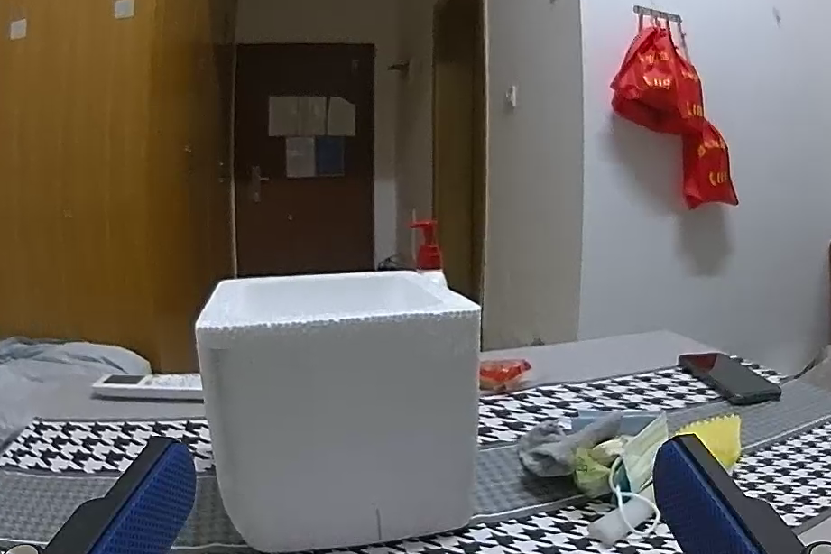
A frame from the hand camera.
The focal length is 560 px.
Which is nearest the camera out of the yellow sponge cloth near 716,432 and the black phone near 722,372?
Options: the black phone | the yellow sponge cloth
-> the yellow sponge cloth
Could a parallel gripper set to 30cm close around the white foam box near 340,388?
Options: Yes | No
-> Yes
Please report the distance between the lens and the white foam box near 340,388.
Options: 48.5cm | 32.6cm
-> 32.6cm
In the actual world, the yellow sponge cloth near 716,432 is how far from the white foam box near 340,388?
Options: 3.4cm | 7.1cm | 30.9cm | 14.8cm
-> 30.9cm
